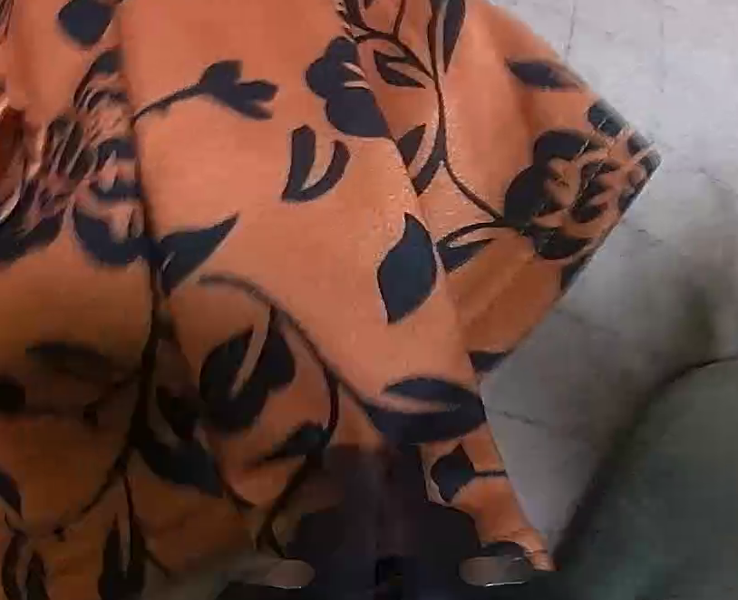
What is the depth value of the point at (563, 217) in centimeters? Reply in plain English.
The point at (563, 217) lies at roughly 16.4 cm from the camera.
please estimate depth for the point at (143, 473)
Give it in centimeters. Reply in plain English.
Along the camera's viewing axis, the point at (143, 473) is 13.2 cm out.
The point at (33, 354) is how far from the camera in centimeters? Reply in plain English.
The distance between the lens and the point at (33, 354) is 12.9 cm.
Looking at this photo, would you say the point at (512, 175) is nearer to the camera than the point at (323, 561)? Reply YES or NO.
NO
